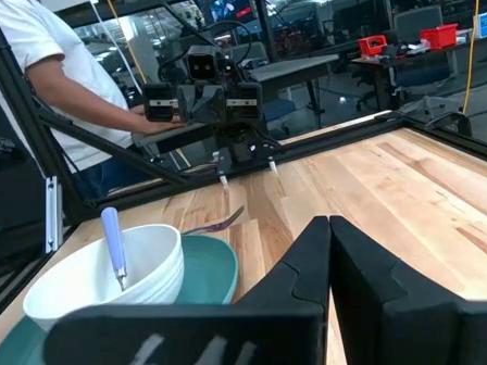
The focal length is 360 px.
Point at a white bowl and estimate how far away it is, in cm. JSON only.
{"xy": [77, 285], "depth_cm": 38.5}
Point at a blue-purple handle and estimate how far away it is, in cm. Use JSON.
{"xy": [115, 257], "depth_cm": 38.0}
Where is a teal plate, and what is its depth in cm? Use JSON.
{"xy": [210, 278], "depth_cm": 40.6}
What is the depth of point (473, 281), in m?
0.33
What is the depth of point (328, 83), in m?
4.27
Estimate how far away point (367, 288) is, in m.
0.07
